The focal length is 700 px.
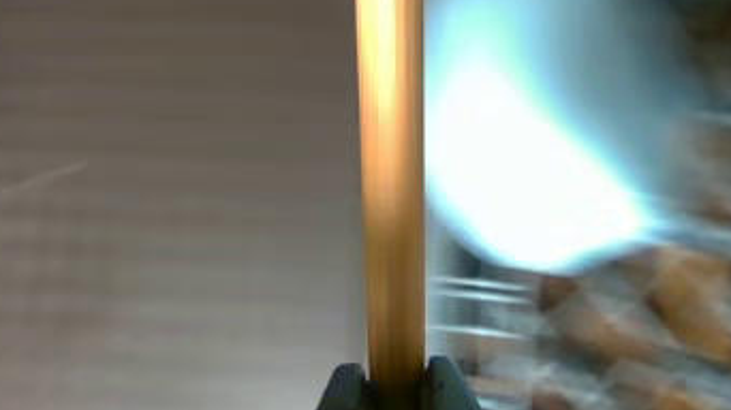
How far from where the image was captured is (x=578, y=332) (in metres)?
0.319

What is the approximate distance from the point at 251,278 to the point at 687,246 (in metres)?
0.207

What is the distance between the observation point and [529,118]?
8.61 inches

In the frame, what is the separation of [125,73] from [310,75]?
97 millimetres

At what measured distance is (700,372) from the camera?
1.020 feet

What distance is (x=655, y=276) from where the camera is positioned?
0.313 m

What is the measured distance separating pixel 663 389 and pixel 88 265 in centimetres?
28.4

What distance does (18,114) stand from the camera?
14.49 inches

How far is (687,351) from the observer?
0.312 m

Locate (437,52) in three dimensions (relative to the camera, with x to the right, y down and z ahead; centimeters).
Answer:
(2.4, -5.1, 22.8)

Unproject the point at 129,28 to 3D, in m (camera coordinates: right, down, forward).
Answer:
(-0.121, -0.092, 0.361)

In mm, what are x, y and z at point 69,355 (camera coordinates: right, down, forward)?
(-147, 75, 359)

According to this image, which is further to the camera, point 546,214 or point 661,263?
point 661,263

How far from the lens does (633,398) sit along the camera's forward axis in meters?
0.316

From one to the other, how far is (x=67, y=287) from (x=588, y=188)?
10.40 inches

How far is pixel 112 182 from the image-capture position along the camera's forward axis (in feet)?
1.179

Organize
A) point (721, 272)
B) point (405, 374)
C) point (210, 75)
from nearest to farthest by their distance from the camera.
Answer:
point (405, 374) < point (721, 272) < point (210, 75)

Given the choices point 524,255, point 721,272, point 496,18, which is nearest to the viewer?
point 496,18

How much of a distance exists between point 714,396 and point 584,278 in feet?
0.258

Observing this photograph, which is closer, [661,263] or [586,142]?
[586,142]

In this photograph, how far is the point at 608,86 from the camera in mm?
237

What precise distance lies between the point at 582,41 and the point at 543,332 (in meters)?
0.144

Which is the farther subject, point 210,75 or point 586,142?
point 210,75
